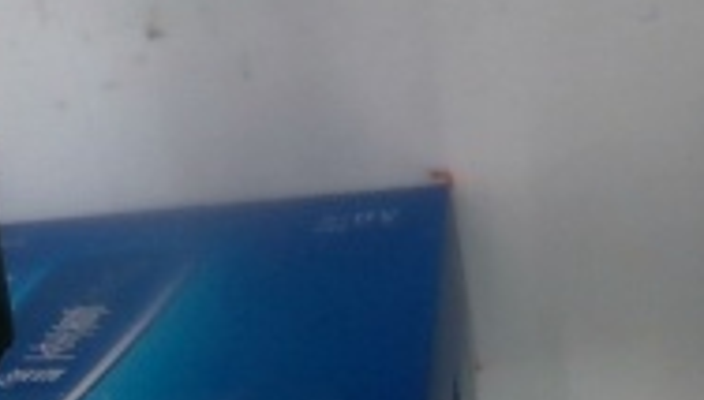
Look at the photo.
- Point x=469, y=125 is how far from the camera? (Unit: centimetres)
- 34 centimetres.
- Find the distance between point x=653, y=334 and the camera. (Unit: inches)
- 14 inches.
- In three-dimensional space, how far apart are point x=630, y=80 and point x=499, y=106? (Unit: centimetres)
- 5 centimetres.
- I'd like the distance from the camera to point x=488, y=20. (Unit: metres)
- 0.32 metres.
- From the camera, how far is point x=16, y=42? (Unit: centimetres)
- 35 centimetres.
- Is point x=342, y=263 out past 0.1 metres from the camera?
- Yes.
